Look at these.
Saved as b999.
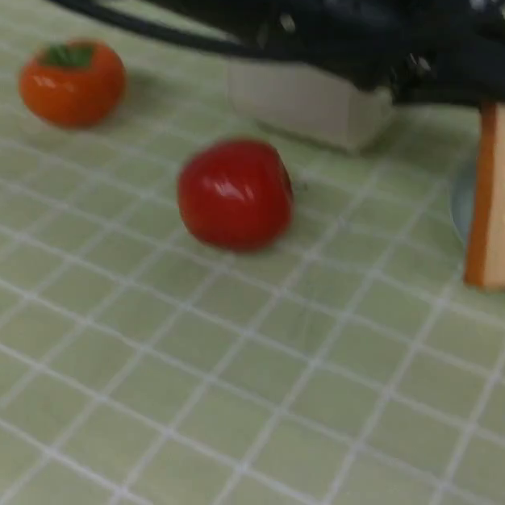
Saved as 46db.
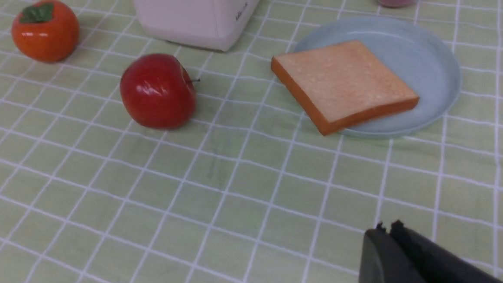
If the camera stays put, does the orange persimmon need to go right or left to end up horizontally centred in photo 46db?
right
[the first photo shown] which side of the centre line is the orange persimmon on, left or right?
left
